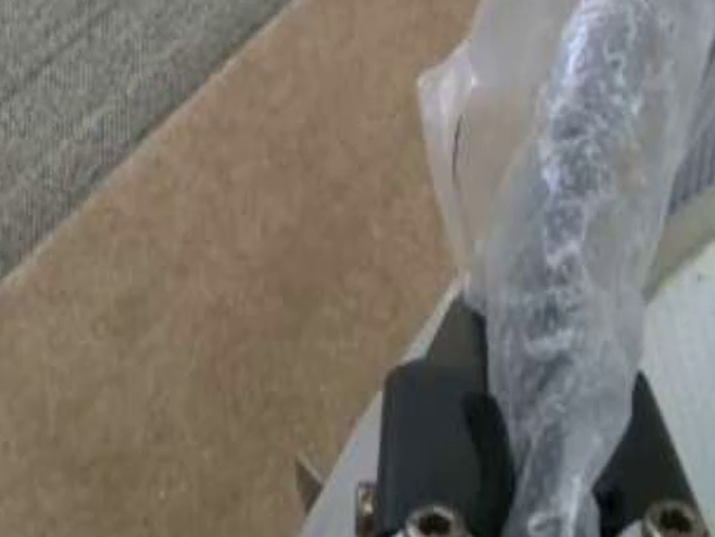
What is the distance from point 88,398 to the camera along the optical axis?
48.9 centimetres

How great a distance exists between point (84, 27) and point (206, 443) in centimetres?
29.9

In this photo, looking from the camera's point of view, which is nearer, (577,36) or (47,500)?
(577,36)

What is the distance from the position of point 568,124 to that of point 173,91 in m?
0.536

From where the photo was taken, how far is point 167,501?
1.512 ft

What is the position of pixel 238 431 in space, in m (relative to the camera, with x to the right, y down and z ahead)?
(-0.073, 0.077, 0.486)

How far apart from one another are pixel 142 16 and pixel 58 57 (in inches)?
2.74

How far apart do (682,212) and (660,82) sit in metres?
0.067

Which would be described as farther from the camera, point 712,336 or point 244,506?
point 244,506

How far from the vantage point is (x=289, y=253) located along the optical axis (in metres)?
0.551

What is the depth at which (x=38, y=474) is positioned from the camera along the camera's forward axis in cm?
46.3

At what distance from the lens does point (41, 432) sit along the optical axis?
0.476 m

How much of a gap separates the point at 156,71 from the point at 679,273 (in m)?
0.519

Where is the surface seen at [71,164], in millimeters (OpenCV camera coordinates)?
(-202, -54, 575)

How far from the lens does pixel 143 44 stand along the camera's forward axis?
636mm

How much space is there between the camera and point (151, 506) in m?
0.459

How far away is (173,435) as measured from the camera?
48.1 centimetres

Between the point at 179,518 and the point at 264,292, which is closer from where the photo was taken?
the point at 179,518

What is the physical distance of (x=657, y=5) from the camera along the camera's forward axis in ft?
0.378

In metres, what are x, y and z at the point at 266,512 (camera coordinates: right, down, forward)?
(-0.054, 0.111, 0.461)

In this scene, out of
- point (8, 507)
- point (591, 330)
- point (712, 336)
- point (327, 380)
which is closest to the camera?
point (591, 330)

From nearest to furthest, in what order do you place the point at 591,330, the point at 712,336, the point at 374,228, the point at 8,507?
the point at 591,330, the point at 712,336, the point at 8,507, the point at 374,228

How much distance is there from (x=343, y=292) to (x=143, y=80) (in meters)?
0.210
